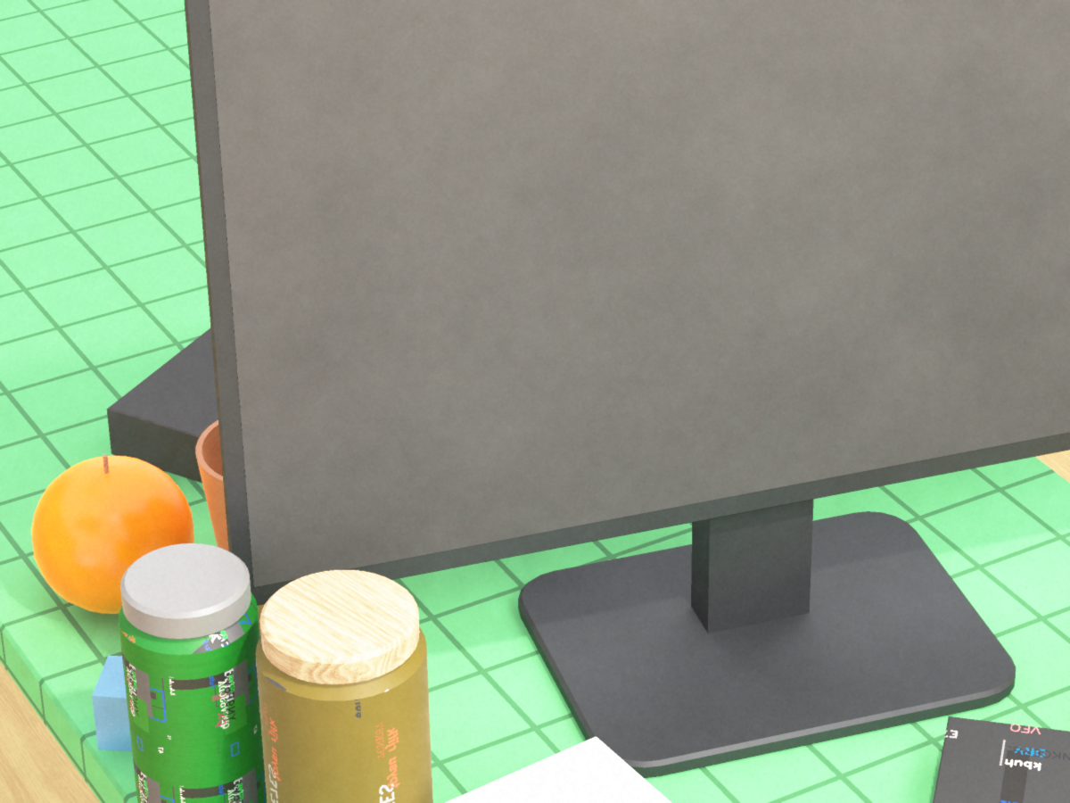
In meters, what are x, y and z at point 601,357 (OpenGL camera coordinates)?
(0.031, 0.021, -1.448)

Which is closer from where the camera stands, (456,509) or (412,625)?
(412,625)

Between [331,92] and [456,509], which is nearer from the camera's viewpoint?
[331,92]

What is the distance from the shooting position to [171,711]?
1.407m

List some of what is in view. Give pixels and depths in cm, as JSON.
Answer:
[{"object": "jar", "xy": [192, 676], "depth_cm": 139.6}]

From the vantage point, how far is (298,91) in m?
1.330

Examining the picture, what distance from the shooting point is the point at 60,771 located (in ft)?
8.727

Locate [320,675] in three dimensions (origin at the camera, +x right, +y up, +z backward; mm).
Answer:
(-94, -120, -1356)

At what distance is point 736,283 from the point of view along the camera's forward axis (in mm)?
1450

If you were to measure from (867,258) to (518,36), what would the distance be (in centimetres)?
22.1

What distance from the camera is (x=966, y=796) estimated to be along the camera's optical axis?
1.422 metres

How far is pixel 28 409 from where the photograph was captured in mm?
1776

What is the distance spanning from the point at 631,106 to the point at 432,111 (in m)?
0.093

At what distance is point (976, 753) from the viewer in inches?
57.03

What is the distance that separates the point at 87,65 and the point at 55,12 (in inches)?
3.78

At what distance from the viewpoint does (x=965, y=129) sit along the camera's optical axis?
4.743 feet

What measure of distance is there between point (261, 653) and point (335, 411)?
0.117 metres

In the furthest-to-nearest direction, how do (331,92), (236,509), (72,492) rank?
(72,492) > (236,509) > (331,92)
